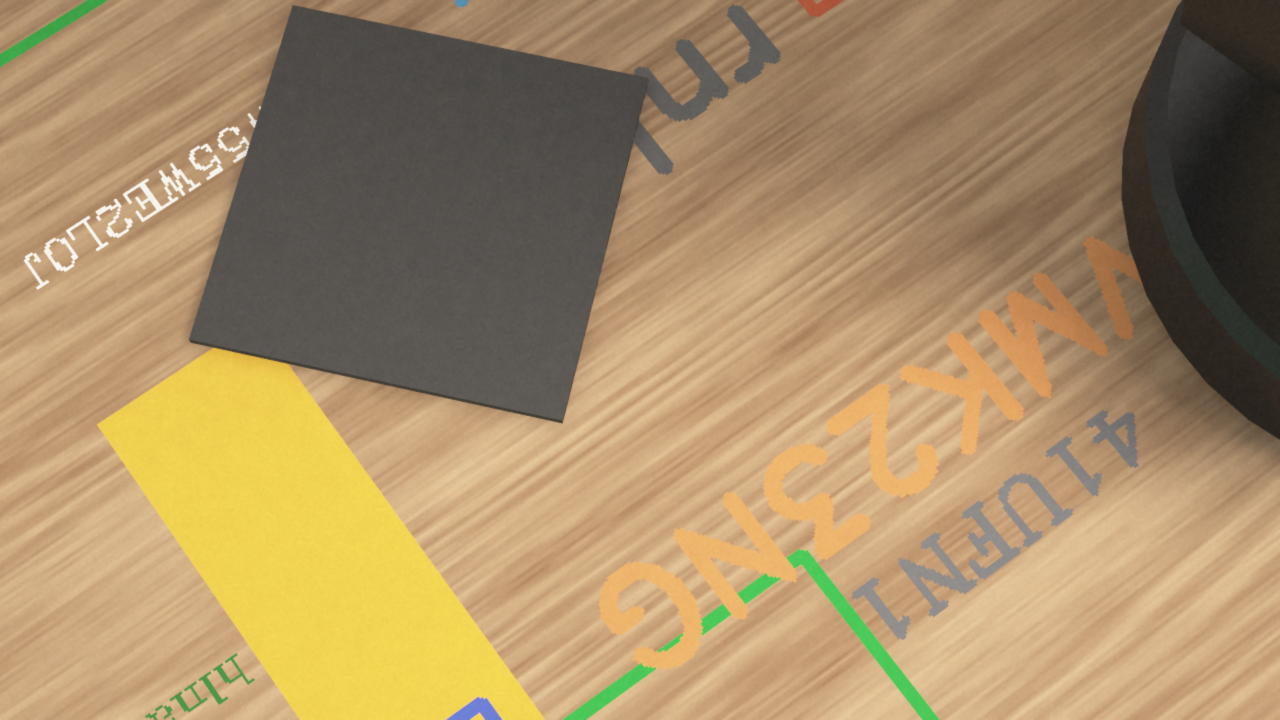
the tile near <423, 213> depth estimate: 0.54 meters
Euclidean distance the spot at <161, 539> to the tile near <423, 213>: 0.09 meters
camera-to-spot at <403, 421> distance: 0.52 meters
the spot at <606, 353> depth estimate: 0.53 meters
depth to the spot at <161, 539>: 0.51 meters
